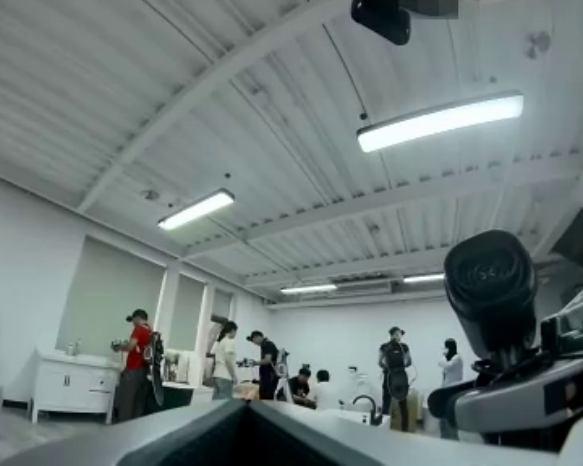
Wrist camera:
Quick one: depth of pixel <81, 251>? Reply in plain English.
Roughly 268 centimetres from the viewpoint.
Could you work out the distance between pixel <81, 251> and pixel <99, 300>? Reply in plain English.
approx 76 centimetres
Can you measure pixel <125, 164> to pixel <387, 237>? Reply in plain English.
341 centimetres or so.
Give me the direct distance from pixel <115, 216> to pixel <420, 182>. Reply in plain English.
Roughly 391 centimetres.
